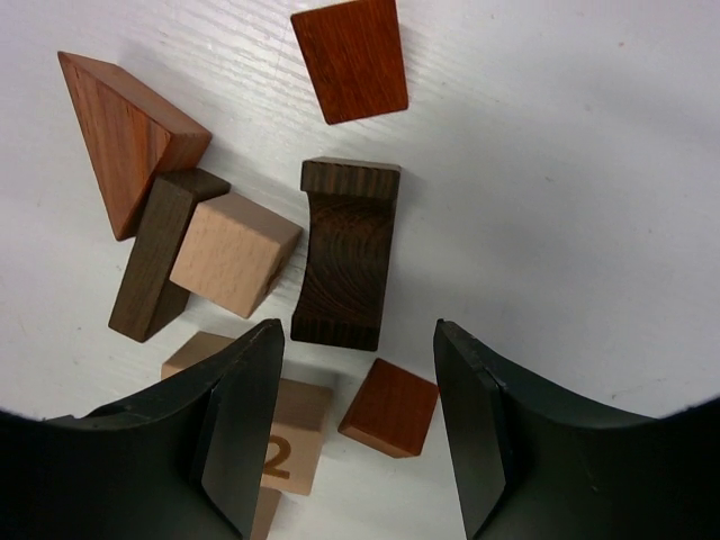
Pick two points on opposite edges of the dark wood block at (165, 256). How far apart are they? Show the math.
True span ≈ 6.4 cm
Endpoints: (134, 339), (198, 169)
Span in the image = √((198 - 134)² + (339 - 169)²) = 182 px
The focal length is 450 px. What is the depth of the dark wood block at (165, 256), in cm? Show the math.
Depth = focal length × true span / span in the image = 450 × 6.4 / 182 = 15.8 cm
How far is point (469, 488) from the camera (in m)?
0.102
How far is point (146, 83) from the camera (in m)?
0.157
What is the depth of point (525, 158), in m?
0.152
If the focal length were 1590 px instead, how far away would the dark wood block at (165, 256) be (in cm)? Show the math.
Depth = focal length × true span / span in the image = 1590 × 6.4 / 182 = 55.9 cm
